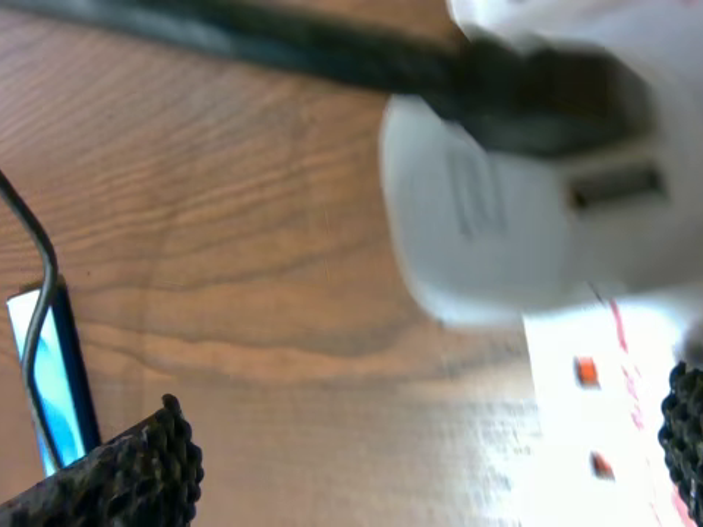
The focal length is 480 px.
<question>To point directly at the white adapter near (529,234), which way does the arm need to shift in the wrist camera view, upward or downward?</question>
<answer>up</answer>
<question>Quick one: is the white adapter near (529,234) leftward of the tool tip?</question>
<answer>no</answer>
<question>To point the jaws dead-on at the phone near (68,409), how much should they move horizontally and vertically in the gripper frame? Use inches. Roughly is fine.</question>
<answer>8 inches to the left and 5 inches down</answer>
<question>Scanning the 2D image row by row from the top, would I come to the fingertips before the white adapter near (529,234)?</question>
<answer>no</answer>
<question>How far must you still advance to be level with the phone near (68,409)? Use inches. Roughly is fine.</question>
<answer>6 inches</answer>
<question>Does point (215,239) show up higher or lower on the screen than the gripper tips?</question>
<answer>higher</answer>
